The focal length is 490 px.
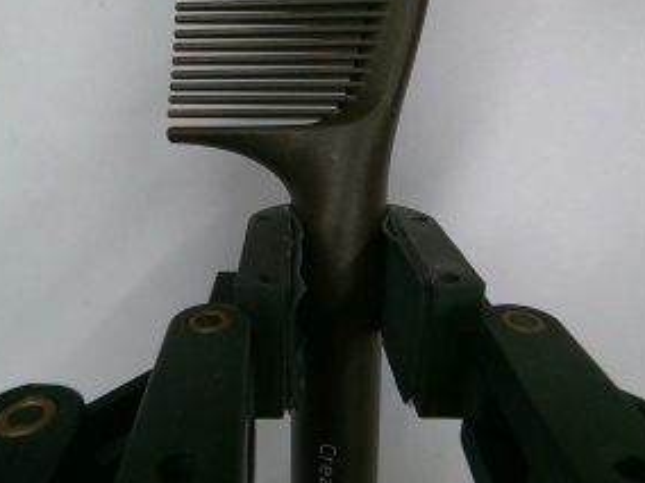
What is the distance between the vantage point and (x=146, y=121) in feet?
0.493

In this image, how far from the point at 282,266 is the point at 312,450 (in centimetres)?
4.0

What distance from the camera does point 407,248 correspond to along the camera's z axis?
90 millimetres

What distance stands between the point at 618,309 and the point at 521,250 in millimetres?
32

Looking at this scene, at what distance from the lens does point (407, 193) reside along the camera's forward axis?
0.484 feet

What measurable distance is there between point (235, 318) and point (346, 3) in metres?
0.060

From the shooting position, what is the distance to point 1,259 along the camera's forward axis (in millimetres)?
146

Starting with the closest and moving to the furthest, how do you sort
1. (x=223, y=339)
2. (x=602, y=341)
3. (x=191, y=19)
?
(x=223, y=339) → (x=191, y=19) → (x=602, y=341)

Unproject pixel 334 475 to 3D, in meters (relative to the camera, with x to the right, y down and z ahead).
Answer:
(0.002, 0.046, 0.097)

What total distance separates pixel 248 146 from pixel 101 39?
0.095m

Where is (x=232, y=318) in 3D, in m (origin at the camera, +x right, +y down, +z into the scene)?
(-0.013, 0.011, 0.072)

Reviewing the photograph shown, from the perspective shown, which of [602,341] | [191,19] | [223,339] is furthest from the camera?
[602,341]

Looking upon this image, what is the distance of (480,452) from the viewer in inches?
2.78

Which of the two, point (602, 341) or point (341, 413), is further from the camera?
point (602, 341)

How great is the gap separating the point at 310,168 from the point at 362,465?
0.060 metres

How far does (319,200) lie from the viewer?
3.74 inches

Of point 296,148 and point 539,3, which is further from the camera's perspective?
point 539,3

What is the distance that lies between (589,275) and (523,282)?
0.063ft

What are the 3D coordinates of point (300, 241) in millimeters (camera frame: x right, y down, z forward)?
(-4, 0, 95)

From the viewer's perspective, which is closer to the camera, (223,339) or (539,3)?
(223,339)

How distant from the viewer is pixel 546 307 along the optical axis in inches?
5.67

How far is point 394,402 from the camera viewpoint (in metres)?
0.141

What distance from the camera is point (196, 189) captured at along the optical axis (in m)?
0.148
